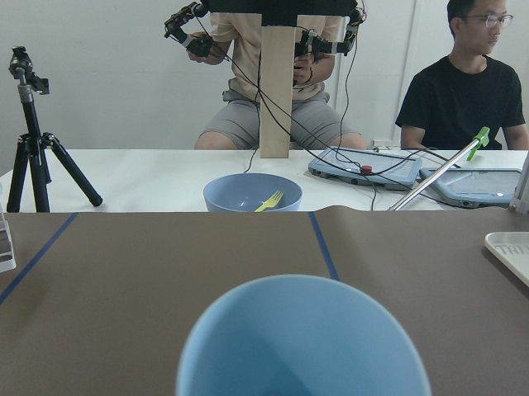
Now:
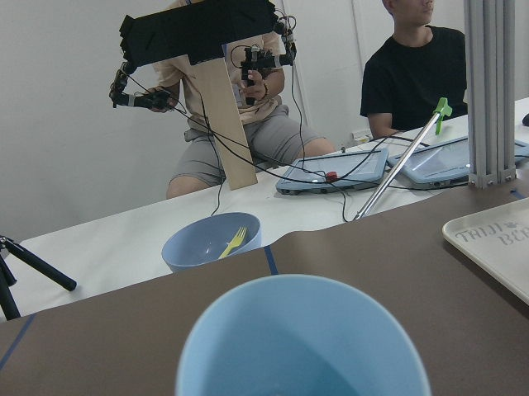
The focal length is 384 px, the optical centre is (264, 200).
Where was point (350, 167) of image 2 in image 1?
[384, 166]
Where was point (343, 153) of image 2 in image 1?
[377, 153]
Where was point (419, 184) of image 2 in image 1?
[449, 199]
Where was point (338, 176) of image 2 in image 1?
[373, 171]
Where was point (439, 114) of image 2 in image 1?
[478, 141]
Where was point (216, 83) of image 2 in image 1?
[280, 50]
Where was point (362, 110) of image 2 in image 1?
[398, 120]
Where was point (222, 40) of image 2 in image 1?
[300, 10]
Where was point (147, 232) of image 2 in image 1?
[175, 173]
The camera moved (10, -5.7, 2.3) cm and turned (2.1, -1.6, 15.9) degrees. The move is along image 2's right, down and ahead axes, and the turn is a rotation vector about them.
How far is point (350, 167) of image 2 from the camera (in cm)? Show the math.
Same point in image 1: (384, 166)
Lens distortion: small
With the camera's turn undone = (384, 166) rotated by (-2.1, 1.6, -15.9) degrees = (383, 147)
Parallax in x = 383 - 350 = 33 px
Pixels from centre = 383 - 264 = 119 px
Depth = (focal length * move right - pixels from centre * move ahead) / parallax = (384 * 10 - 119 * 2.3) / 33 = (3840 - 273.7) / 33 = 3566.3 / 33 = 108.1 cm
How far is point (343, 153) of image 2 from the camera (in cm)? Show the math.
Same point in image 1: (377, 153)
Lens distortion: small
With the camera's turn undone = (377, 153) rotated by (-2.1, 1.6, -15.9) degrees = (373, 136)
Parallax in x = 373 - 343 = 30 px
Pixels from centre = 373 - 264 = 109 px
Depth = (focal length * move right - pixels from centre * move ahead) / parallax = (384 * 10 - 109 * 2.3) / 30 = (3840 - 250.7) / 30 = 3589.3 / 30 = 119.6 cm
